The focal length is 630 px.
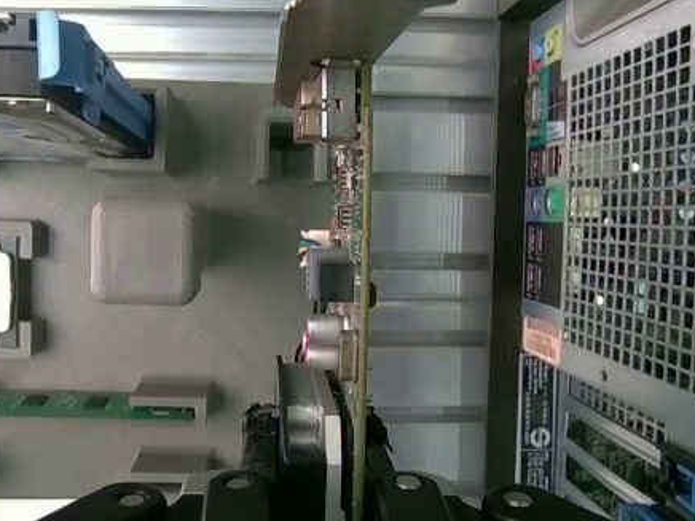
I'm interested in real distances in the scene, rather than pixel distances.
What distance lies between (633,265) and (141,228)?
0.168 meters

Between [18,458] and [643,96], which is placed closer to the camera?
[643,96]

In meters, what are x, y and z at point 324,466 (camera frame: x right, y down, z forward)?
(-0.004, 0.038, 0.116)

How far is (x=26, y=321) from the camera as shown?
286mm

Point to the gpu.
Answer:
(351, 258)

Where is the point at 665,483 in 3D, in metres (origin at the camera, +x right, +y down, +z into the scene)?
(0.098, 0.070, 0.207)

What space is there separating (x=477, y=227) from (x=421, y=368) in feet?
0.256

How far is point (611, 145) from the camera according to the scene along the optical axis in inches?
9.41

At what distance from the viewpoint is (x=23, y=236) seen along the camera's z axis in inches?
11.03

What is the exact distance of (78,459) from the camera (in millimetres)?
301

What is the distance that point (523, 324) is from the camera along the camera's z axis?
1.021 ft

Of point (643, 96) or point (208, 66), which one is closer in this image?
point (643, 96)

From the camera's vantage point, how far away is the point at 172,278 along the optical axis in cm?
16.5

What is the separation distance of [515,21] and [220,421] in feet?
0.790

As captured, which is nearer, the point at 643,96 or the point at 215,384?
the point at 643,96

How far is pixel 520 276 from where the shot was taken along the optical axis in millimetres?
312

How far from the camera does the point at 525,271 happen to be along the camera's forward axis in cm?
31.1

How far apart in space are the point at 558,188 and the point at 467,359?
3.99 inches
